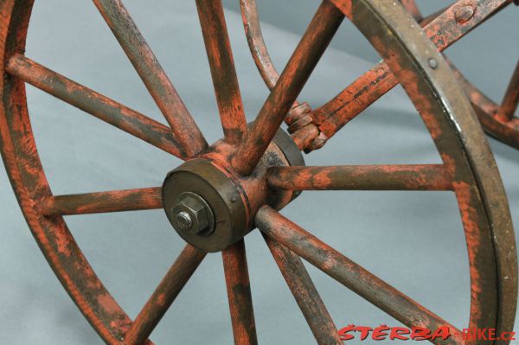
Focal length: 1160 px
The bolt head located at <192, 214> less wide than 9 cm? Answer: yes
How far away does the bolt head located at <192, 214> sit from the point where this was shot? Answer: 95 cm
